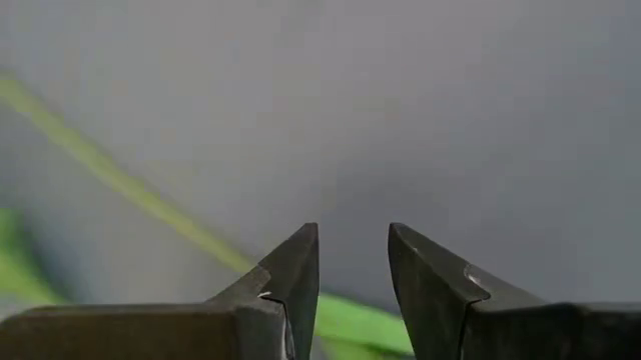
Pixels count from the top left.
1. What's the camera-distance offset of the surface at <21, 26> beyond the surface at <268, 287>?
9.6cm
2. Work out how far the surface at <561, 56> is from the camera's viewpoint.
15.8cm
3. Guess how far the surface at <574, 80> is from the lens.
15.9cm
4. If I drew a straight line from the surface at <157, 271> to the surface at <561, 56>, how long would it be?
23.0cm
